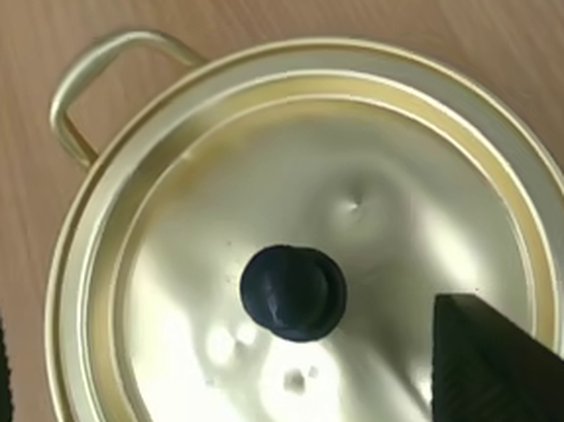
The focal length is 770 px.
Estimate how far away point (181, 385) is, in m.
0.242
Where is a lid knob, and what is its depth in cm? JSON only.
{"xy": [293, 291], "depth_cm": 20.6}
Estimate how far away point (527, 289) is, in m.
0.223
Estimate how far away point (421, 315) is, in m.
0.229
